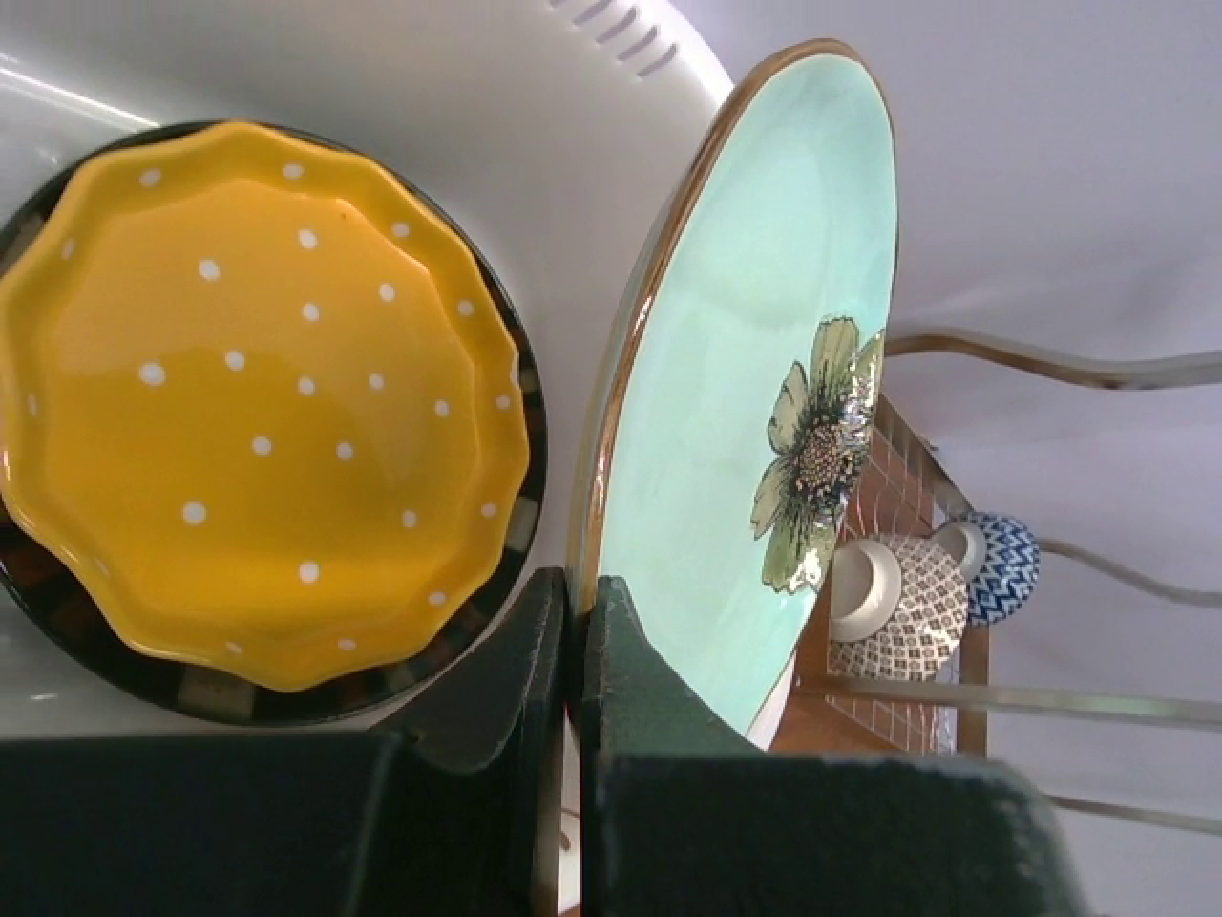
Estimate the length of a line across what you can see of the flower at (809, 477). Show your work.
Real size: about 8.8 cm
Edge pixels: (787, 591), (841, 317)
Size in pixels = sqrt((841 - 787)^2 + (591 - 317)^2) = 279 px
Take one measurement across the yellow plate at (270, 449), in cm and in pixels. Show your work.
Real size: about 19.0 cm
Edge pixels: (251, 124), (275, 689)
Size in pixels = sqrt((275 - 251)^2 + (689 - 124)^2) = 566 px
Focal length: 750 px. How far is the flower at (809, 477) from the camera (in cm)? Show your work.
Depth = focal length * real size / size in pixels = 750 * 8.8 / 279 = 23.7 cm
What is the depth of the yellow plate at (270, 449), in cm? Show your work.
Depth = focal length * real size / size in pixels = 750 * 19.0 / 566 = 25.2 cm
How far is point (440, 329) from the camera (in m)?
0.321
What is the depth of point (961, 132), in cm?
34.1
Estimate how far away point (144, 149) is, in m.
0.225
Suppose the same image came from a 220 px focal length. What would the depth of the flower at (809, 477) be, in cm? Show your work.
Depth = focal length * real size / size in pixels = 220 * 8.8 / 279 = 6.9 cm
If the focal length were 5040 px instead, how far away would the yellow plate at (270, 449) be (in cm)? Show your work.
Depth = focal length * real size / size in pixels = 5040 * 19.0 / 566 = 169.2 cm
